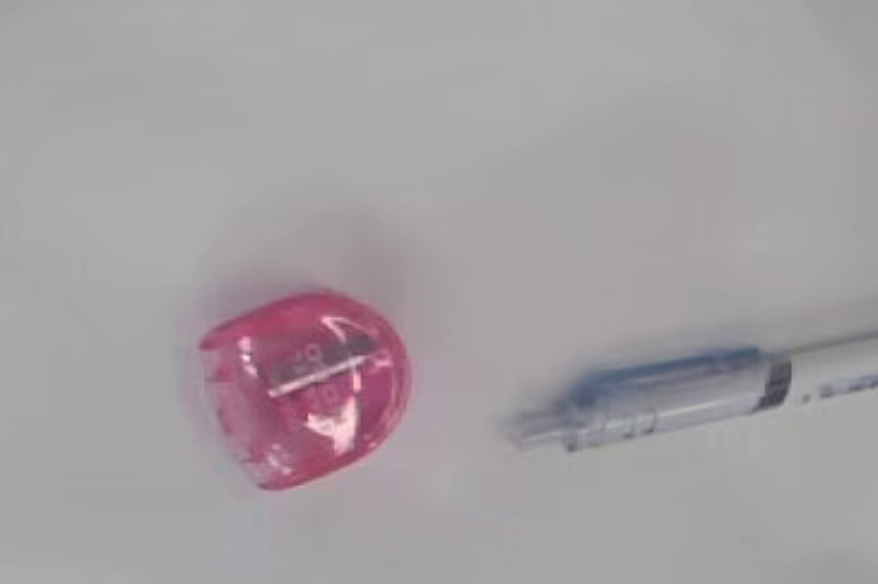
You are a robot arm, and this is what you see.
To shift the view from the pen at x=718, y=385 toward the pink sharpener at x=306, y=376, should the camera pan right or left?
=> Left.
If you covered the half of the photo that does show the pink sharpener at x=306, y=376, which half would stay visible, right or left?
=> Right.
